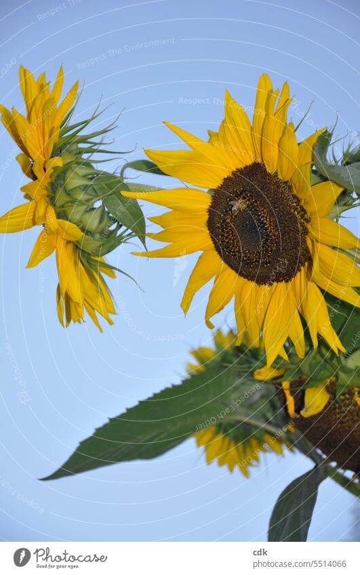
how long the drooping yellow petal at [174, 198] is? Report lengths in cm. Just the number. 6.1
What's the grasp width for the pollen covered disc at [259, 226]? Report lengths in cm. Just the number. 8.0
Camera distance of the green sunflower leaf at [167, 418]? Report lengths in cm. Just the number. 72.4
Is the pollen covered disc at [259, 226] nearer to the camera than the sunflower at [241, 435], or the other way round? pollen covered disc
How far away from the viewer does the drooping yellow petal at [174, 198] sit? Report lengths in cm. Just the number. 69.7
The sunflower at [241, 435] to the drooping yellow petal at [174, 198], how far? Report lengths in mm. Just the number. 215
